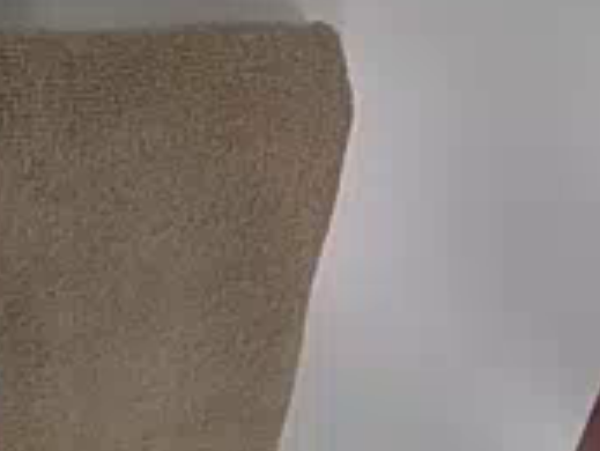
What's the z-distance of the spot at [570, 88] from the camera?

About 16.1 in

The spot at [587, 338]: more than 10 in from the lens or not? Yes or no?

Yes

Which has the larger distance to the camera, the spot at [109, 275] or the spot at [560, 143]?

The spot at [560, 143]

